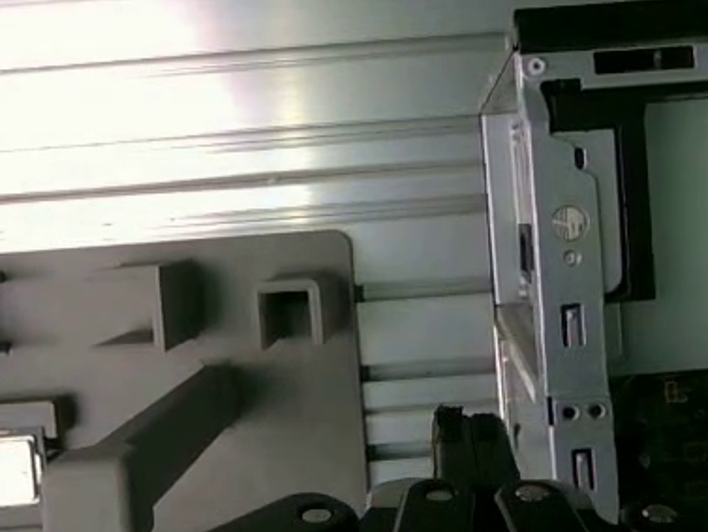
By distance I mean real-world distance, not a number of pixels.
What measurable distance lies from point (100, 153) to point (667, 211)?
28.4cm

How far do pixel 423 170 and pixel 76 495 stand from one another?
0.206m

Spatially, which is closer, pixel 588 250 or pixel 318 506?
pixel 318 506

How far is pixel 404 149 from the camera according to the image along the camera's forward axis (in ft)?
1.191

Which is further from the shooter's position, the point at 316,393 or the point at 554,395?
the point at 316,393

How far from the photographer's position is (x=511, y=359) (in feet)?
0.969

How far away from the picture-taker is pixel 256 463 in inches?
14.97

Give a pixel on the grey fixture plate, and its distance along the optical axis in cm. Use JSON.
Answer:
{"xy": [124, 365], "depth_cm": 38.2}

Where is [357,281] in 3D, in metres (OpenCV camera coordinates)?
(0.003, 0.007, 0.372)

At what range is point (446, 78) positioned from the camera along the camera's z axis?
357mm

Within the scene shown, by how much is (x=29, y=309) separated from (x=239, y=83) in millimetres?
152

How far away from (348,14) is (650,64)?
203mm

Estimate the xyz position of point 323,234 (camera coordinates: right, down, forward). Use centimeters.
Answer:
(-1.4, -1.6, 36.7)

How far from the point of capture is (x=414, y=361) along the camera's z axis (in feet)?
1.220

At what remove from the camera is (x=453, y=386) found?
37.0 centimetres

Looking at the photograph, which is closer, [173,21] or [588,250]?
[588,250]

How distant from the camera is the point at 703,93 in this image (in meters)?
0.194

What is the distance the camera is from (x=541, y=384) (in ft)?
0.654

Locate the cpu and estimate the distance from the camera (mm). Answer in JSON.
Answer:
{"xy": [0, 469], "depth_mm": 380}
